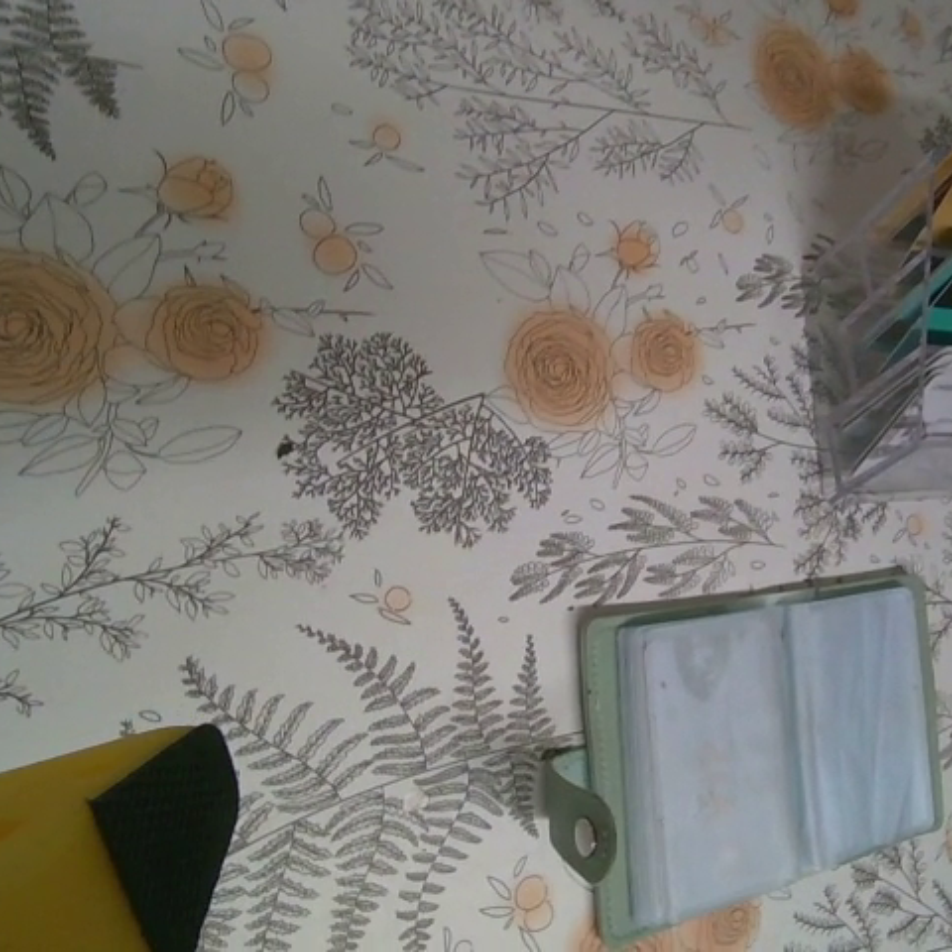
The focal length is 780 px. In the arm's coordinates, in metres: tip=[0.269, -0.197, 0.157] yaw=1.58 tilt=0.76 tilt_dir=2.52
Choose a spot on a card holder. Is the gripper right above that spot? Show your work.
Card holder: pixel (595, 812)
Going straight down, the gripper lands at: (359, 664)
Offset right in the picture ≈ 0.052 m
Offset up in the picture ≈ -0.037 m
Picture right, in the arm's axes = (cos(yaw), sin(yaw)) = (cos(1.58), sin(1.58)) = (-0.009, 1.000)
Picture up, in the arm's axes = (-sin(yaw), cos(yaw)) = (-1.000, -0.009)
Move = offset right * picture right + offset up * picture up = 0.052 * (-0.009, 1.000) + (-0.037) * (-1.000, -0.009) = (0.037, 0.052) m
Goal = tip + move = (0.269, -0.197) + (0.037, 0.052) = (0.306, -0.145) m
Distance to move = sqrt(0.037^2 + 0.052^2) = 0.064 m
Lined up (within 0.02 m)? 0.064 >= 0.02, so no
